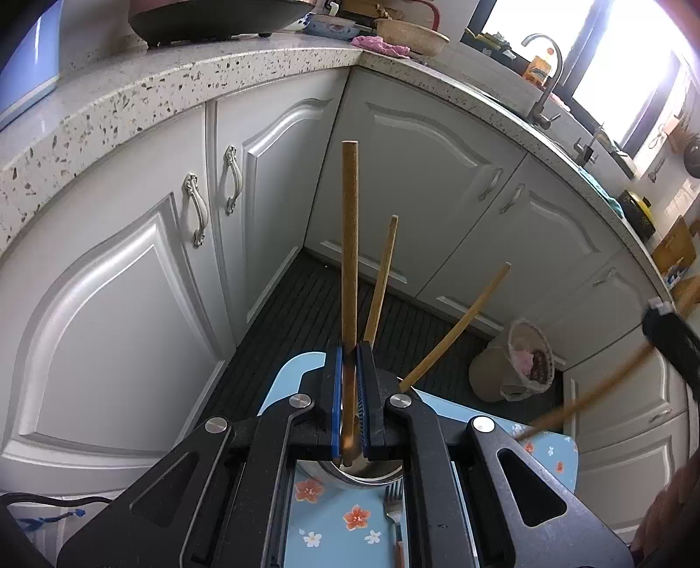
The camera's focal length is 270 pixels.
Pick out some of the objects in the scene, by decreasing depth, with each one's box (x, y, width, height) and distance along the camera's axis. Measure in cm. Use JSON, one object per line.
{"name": "pink cloth", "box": [511, 350, 22, 27], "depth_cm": 79.7}
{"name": "trash bin", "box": [469, 319, 85, 83], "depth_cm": 77.4}
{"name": "metal faucet", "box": [522, 33, 42, 97], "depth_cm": 65.8}
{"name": "fork", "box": [384, 479, 20, 89], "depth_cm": 22.6}

